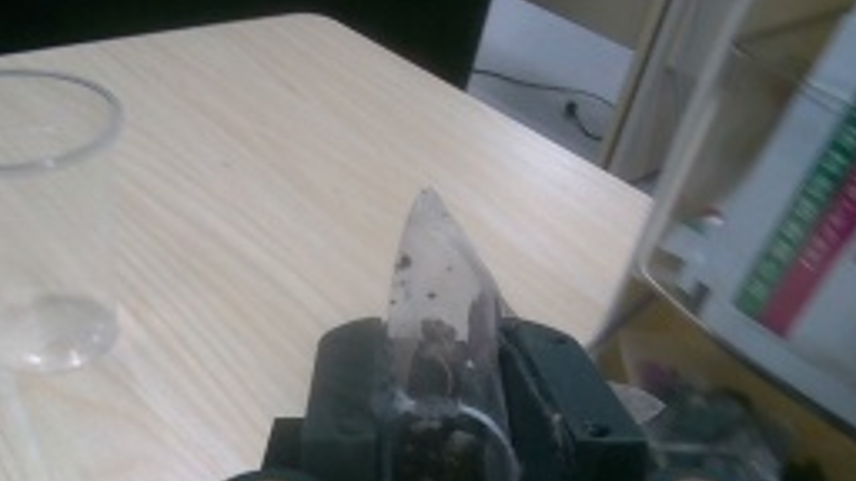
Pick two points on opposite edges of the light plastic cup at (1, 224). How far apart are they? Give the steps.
Real size: about 10.5 cm
Edges: (1, 71), (1, 362)
Apparent size = 362 - 71 = 291 px
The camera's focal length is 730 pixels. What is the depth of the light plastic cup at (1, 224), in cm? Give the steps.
Depth = focal length * real size / apparent size = 730 * 10.5 / 291 = 26.3 cm
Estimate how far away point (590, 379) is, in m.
0.08
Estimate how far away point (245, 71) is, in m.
0.49
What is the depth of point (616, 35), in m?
1.50
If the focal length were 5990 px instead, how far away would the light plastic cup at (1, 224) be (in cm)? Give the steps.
Depth = focal length * real size / apparent size = 5990 * 10.5 / 291 = 216.1 cm
